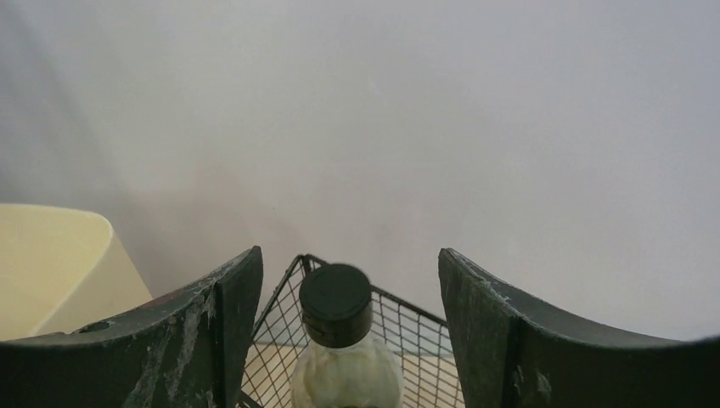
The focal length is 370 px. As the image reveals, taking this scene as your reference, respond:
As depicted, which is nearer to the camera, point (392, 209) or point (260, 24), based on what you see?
point (260, 24)

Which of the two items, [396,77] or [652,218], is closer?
[396,77]

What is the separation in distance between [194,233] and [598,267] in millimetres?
431

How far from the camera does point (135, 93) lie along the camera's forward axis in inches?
12.45

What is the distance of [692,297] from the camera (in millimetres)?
375

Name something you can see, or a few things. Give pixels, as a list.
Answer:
- black cap [335, 297]

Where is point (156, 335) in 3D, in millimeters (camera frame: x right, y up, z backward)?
(-40, -25, -71)

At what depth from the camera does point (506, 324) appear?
0.274ft

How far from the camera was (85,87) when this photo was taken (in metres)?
0.319

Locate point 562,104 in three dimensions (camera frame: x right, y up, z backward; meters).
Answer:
(0.153, 0.078, -0.276)

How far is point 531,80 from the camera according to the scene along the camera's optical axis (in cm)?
26.9

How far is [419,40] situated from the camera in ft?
0.862

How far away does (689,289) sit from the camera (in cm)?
36.9

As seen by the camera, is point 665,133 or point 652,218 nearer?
point 665,133

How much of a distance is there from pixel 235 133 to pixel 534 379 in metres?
0.312

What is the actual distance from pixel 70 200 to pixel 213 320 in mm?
420

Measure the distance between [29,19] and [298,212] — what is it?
26.7cm

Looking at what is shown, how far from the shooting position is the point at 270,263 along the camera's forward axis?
0.428 m
